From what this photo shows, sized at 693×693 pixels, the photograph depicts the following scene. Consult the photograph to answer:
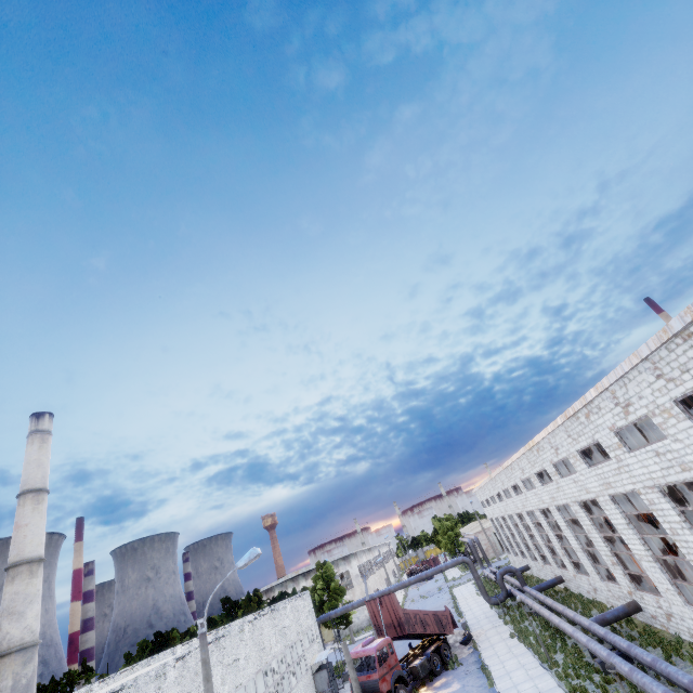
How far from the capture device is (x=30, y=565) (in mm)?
30094

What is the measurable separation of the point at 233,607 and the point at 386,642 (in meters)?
26.5

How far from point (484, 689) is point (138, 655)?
46.8 meters

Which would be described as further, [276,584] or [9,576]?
[276,584]

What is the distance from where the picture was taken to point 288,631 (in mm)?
28438

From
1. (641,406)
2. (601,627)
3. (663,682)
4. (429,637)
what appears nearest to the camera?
(641,406)

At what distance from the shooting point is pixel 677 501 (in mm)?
14992

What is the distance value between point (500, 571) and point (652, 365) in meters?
30.9

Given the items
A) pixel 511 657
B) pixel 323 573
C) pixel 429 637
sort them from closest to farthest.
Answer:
1. pixel 511 657
2. pixel 429 637
3. pixel 323 573

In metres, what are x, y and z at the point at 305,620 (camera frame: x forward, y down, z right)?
(32.38, 25.65, -3.79)

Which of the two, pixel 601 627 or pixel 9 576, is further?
pixel 9 576

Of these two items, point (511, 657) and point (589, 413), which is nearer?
point (589, 413)

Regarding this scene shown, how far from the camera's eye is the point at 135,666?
3447 cm

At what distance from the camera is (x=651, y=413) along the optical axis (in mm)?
13414

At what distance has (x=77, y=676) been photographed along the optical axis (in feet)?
117

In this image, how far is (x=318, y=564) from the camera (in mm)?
42375

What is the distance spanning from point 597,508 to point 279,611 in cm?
2524

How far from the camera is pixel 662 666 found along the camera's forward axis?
13.8 metres

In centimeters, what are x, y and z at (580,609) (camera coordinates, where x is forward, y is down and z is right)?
(2494, 1890, 1687)

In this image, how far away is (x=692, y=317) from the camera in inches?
395

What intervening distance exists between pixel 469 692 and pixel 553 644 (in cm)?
616

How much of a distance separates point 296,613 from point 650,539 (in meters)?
27.9

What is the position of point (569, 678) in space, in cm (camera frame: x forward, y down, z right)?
(1816, 1739, 1166)
